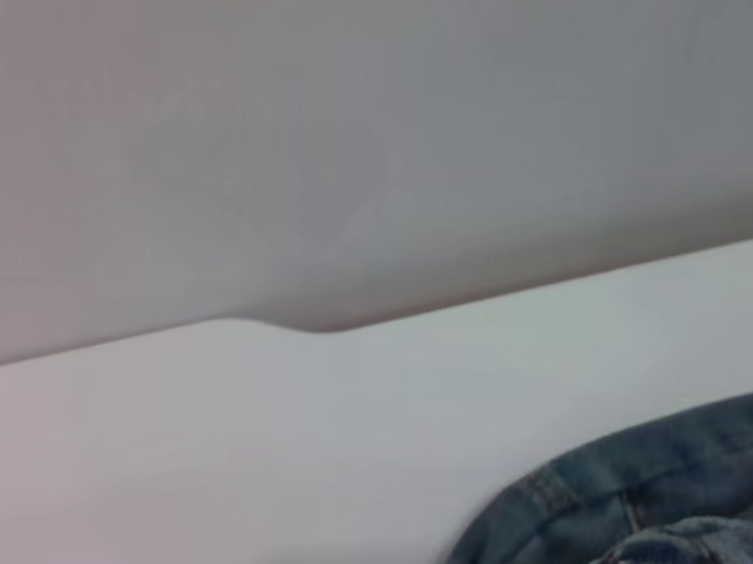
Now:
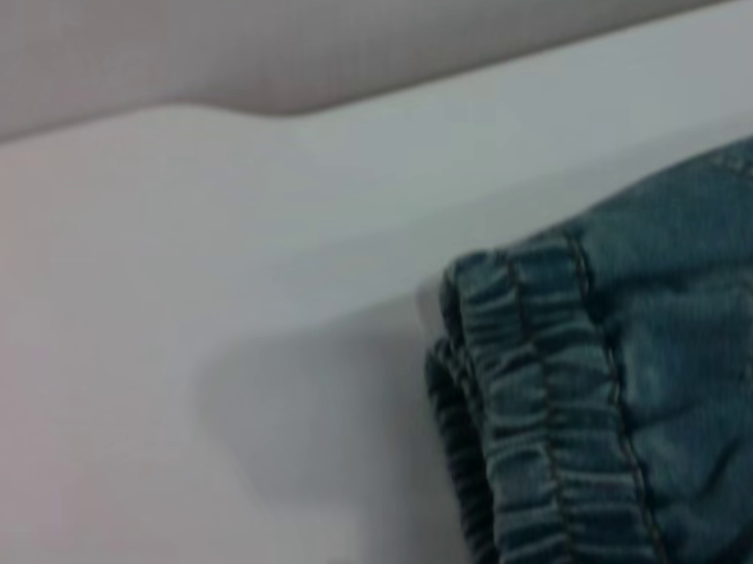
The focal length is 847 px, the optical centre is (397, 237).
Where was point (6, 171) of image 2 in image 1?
[80, 374]
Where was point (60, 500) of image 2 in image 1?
out of view
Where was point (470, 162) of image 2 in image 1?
[465, 382]
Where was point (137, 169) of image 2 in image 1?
[187, 376]
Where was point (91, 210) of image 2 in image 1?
[146, 410]
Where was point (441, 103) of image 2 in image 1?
[444, 331]
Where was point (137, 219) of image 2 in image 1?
[183, 419]
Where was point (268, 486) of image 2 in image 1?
out of view
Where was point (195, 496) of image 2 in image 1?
out of view
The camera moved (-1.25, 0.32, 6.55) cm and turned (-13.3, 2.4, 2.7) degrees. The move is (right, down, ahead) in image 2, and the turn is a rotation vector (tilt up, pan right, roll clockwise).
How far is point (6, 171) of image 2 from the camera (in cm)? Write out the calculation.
Same point in image 1: (80, 374)
Lens distortion: small
Corrected for the turn = (80, 374) rotated by (13.3, -2.4, -2.7) degrees = (45, 192)
Shift in x = 45 - 6 = 39 px
Pixels from centre = 45 - 397 = -352 px
Depth = (focal length · move right - pixels from centre · move ahead) / shift = (847 · (-1.25) - (-352) · 6.55) / 39 = (-1058.75 - (-2305.6)) / 39 = 1246.85 / 39 = 32.0 cm
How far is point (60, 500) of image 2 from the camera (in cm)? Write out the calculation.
Same point in image 1: out of view, so can't triangulate
Estimated depth ≈ 25.4 cm
